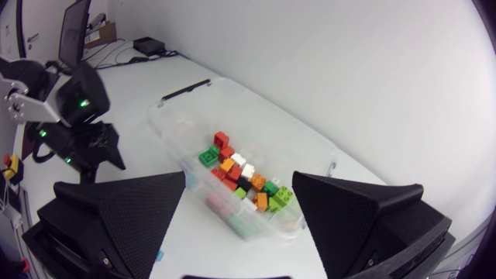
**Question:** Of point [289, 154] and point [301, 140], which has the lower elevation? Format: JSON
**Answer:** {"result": "point [289, 154]"}

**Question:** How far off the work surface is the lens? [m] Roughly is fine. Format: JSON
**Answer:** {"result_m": 0.35}

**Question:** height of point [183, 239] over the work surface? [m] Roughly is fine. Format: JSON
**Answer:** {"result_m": 0.00}

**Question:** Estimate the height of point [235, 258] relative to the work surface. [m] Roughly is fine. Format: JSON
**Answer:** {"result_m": 0.00}

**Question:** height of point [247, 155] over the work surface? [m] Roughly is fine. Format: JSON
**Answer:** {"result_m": 0.04}

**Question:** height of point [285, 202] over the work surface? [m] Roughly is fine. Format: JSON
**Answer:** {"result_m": 0.05}

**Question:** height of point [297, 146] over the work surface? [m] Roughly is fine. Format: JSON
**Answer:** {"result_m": 0.14}

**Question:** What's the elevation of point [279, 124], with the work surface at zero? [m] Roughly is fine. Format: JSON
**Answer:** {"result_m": 0.15}

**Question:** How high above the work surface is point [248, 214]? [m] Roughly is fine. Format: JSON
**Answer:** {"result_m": 0.18}

